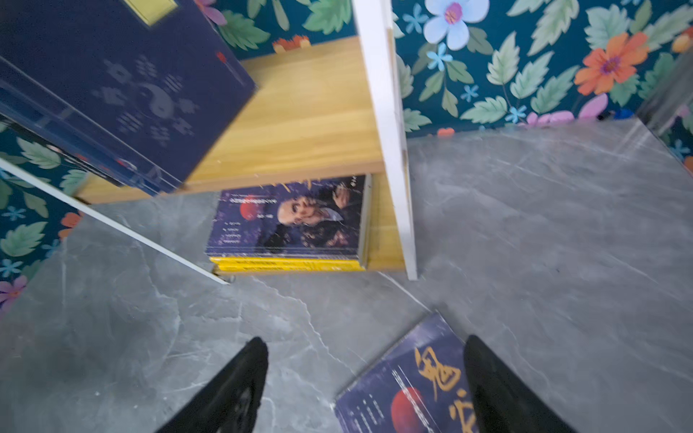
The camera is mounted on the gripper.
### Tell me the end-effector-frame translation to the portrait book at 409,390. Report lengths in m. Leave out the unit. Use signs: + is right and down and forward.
0.050, 0.181, 0.083

